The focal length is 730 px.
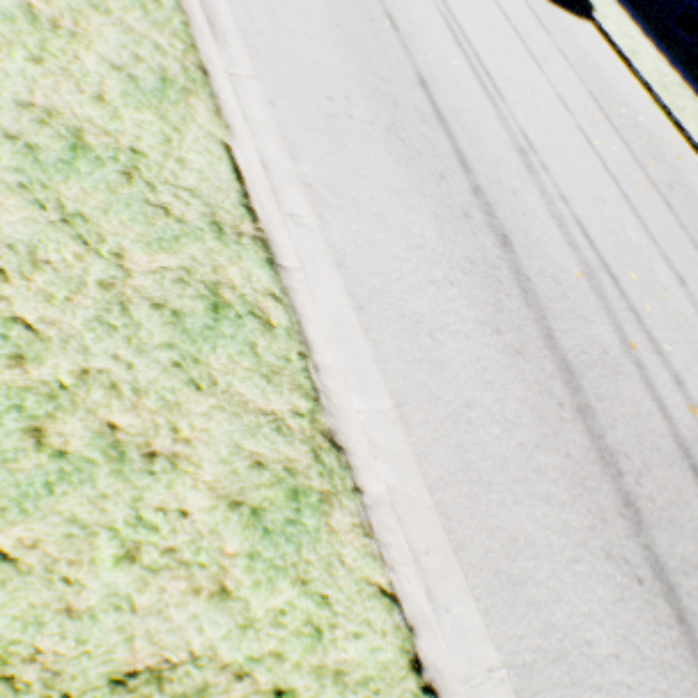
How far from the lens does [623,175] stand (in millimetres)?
8253

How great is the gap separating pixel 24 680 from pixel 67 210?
76.8 inches

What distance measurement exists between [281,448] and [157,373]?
608 millimetres

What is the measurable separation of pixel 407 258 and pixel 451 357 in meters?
0.79

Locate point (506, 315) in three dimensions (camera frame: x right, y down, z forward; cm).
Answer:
(113, -25, 508)

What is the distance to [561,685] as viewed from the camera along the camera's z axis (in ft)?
11.4

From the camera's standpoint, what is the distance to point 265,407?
11.1ft

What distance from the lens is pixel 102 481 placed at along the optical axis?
9.30 ft

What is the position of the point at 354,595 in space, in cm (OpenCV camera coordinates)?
(5, 96, 307)

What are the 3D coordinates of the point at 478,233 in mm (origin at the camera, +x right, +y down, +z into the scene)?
(1032, -918, 5571)

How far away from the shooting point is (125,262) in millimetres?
3467

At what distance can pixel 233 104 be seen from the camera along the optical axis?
4652 millimetres

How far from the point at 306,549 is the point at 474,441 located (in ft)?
4.59

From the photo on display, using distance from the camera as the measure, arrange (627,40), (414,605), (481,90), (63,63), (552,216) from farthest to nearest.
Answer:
(627,40), (481,90), (552,216), (63,63), (414,605)

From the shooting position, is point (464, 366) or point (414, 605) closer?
point (414, 605)

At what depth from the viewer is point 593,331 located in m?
5.60

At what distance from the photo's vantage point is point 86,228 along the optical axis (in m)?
3.47

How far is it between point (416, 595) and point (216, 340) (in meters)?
1.42

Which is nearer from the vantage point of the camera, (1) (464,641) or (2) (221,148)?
(1) (464,641)

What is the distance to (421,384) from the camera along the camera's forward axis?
4200mm

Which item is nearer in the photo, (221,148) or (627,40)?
(221,148)

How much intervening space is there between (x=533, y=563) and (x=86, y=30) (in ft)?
12.7

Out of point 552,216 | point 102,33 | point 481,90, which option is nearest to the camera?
point 102,33
